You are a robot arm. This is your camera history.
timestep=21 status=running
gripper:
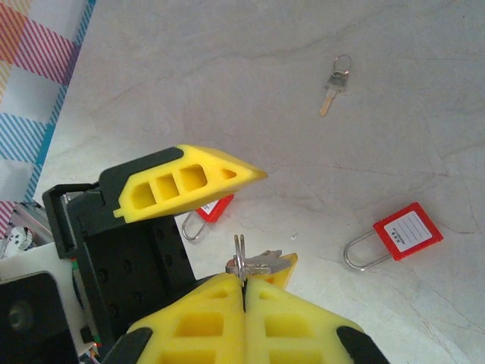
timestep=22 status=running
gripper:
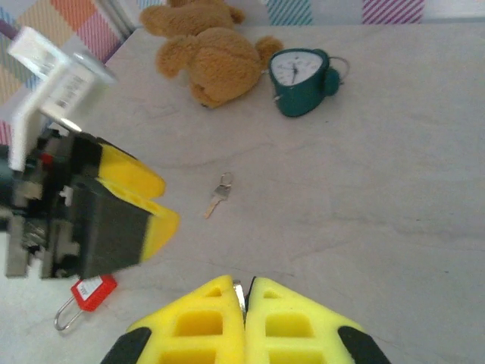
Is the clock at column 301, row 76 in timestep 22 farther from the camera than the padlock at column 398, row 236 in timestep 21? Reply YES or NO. YES
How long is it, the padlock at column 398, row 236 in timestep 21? 8.9 cm
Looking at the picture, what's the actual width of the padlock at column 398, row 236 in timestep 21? 3.9 cm
